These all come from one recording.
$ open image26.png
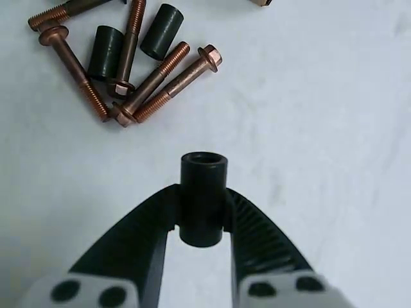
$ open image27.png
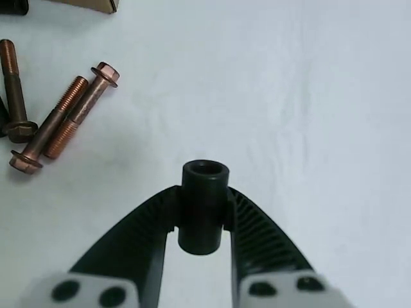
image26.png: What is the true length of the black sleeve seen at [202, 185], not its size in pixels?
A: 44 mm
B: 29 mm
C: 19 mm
A
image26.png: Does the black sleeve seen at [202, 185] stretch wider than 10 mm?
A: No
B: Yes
B
